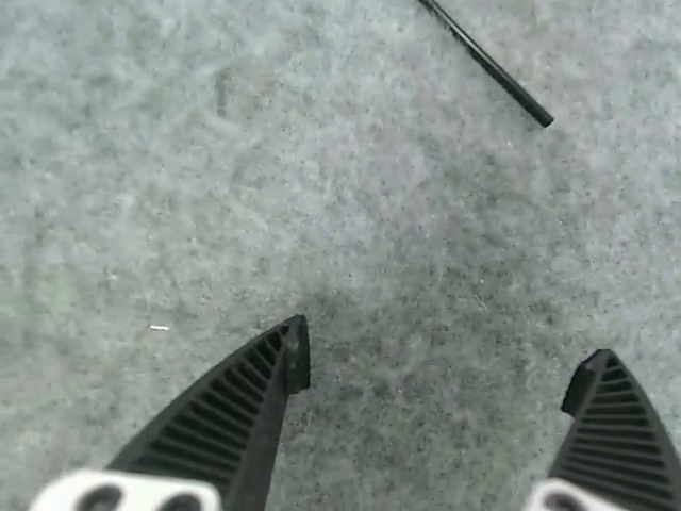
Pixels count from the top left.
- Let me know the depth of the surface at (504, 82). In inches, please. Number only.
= 6.3
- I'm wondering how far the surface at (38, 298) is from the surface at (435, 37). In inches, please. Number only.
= 5.5
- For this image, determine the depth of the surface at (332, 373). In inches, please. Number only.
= 5.4
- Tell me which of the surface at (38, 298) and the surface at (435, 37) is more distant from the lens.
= surface at (435, 37)
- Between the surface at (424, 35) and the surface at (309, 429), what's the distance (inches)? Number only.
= 5.0
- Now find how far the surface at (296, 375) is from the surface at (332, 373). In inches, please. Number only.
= 0.9
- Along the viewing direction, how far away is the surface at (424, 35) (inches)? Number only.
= 6.2
